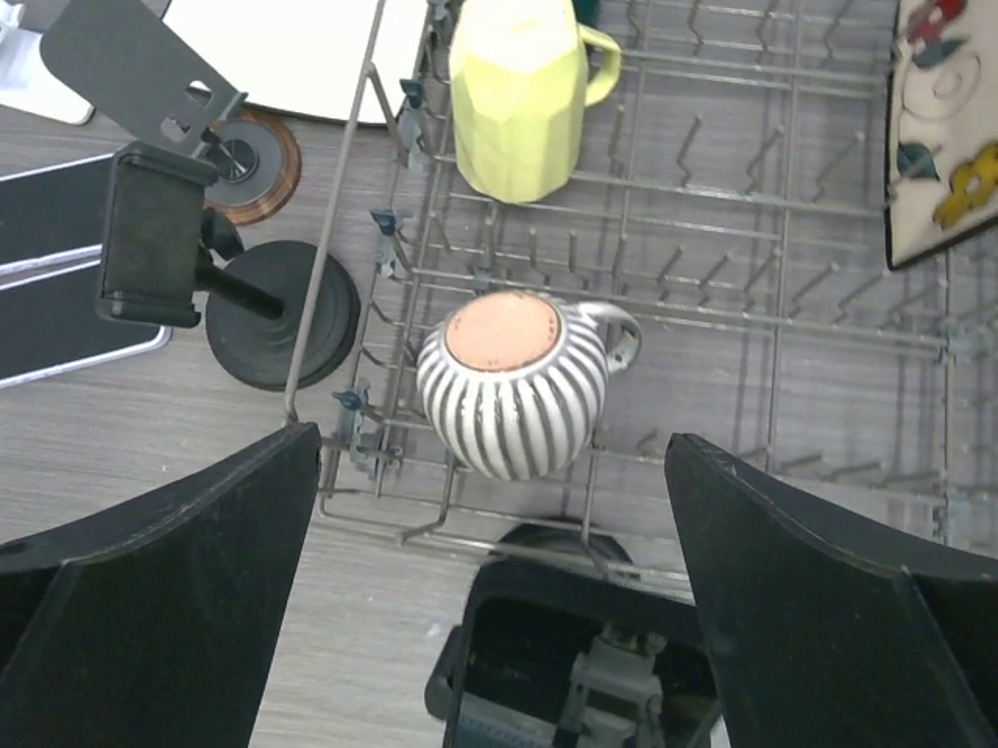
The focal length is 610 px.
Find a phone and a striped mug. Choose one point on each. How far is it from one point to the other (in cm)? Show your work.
Phone: pixel (53, 334), depth ≈ 44.2 cm
Striped mug: pixel (515, 370), depth ≈ 28.9 cm
Gap across the image ≈ 33.6 cm
Depth gap = 44.2 - 28.9 = 15.3 cm
Total distance = sqrt(gap across the image^2 + depth gap^2) = sqrt(33.6^2 + 15.3^2) = 36.9 cm
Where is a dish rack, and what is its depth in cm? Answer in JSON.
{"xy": [719, 211], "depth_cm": 44.0}
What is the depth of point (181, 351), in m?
0.448
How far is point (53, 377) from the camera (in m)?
0.448
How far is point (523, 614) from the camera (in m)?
0.159
